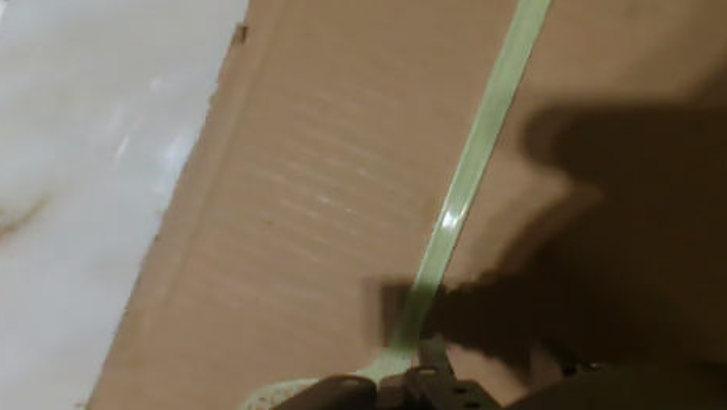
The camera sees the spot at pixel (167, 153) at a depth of 30 centimetres.
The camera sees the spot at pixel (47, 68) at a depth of 30 centimetres.
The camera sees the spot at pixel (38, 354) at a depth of 30 centimetres.
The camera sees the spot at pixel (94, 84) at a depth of 30 centimetres.
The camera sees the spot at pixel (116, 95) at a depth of 30 centimetres.
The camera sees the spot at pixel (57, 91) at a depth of 30 centimetres.
